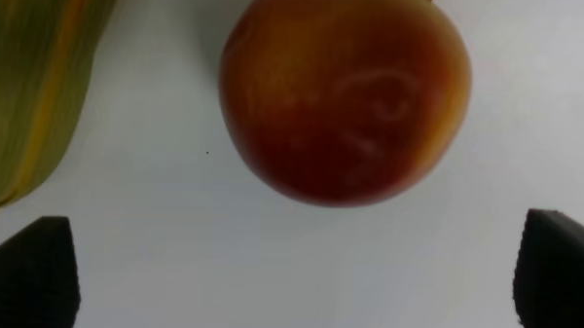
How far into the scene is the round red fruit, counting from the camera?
0.155 m
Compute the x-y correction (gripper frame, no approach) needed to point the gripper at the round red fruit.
right: 0.013 m, then up: 0.020 m
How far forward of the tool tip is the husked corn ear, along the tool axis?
0.094 m
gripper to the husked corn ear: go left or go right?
left
